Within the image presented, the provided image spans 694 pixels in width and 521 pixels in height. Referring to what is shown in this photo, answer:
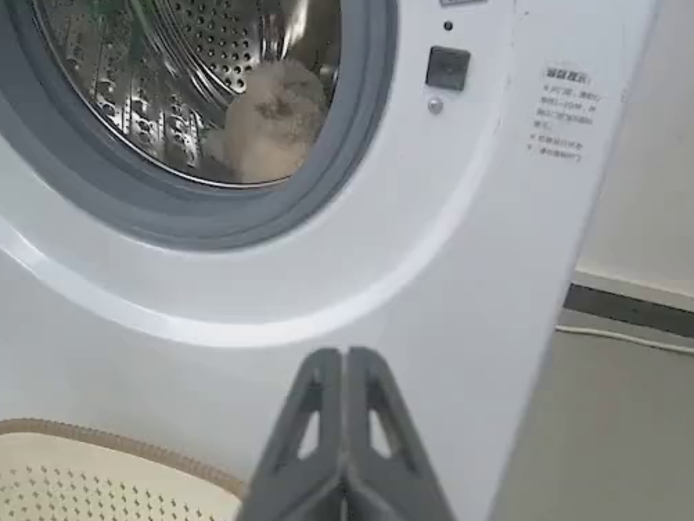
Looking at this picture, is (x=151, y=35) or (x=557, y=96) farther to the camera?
(x=151, y=35)

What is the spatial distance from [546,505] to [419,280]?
418 millimetres

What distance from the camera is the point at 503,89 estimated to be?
0.380 meters

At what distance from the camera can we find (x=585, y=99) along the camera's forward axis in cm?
36.0

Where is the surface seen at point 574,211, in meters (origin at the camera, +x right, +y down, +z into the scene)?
(0.128, -0.027, 0.390)

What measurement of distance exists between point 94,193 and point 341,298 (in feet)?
0.704

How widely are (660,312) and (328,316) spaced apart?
664 mm

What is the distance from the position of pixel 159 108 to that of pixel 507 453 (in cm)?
56.9

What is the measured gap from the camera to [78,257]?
0.571 meters

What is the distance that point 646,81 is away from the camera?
85.4 centimetres

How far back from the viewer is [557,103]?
0.366 metres

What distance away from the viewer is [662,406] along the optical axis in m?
0.873

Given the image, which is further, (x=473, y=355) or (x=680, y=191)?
(x=680, y=191)

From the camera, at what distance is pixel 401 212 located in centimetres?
44.9

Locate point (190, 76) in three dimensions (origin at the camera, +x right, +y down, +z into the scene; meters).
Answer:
(-0.198, -0.229, 0.874)

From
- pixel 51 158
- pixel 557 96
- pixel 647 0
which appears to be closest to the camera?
pixel 647 0

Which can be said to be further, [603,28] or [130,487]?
[130,487]

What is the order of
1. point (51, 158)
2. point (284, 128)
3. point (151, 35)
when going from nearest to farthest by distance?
point (51, 158), point (284, 128), point (151, 35)

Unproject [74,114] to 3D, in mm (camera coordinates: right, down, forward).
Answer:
(-230, -122, 578)

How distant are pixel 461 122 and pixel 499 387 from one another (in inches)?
7.20

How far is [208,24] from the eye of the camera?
84.4cm

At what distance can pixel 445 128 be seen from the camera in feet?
1.354

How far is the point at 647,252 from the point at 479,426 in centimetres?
57.6
